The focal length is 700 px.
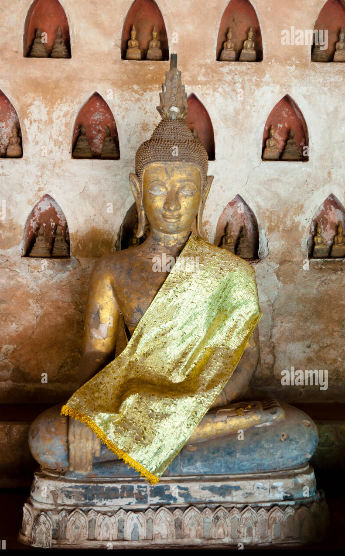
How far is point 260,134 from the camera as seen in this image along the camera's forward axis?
484 centimetres

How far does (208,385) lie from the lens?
3538 millimetres

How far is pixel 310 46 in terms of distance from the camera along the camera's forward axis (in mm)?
4825

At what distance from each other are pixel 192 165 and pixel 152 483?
5.53 feet

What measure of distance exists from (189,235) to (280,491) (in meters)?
1.48

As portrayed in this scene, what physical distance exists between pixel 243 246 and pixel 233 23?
1.56 metres

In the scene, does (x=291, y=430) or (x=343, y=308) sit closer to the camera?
(x=291, y=430)

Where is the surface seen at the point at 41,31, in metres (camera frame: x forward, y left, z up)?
(4.83, 0.90, 1.69)

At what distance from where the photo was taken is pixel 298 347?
15.9ft

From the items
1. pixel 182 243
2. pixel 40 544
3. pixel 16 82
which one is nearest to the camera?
pixel 40 544

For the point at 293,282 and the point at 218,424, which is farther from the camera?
the point at 293,282

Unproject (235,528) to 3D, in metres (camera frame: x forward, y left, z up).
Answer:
(3.34, -0.30, -1.20)

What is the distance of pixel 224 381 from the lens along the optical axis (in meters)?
3.56

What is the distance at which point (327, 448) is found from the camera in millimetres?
4324

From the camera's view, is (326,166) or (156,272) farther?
(326,166)

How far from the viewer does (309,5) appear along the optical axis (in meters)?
4.80

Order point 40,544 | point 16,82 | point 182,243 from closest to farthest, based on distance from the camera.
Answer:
point 40,544, point 182,243, point 16,82

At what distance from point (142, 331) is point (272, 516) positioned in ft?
3.68

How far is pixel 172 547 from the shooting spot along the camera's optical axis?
3305 mm

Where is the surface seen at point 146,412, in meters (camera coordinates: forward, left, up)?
(3.37, 0.13, -0.65)

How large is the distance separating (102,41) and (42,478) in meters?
2.92

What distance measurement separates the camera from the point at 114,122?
15.9ft
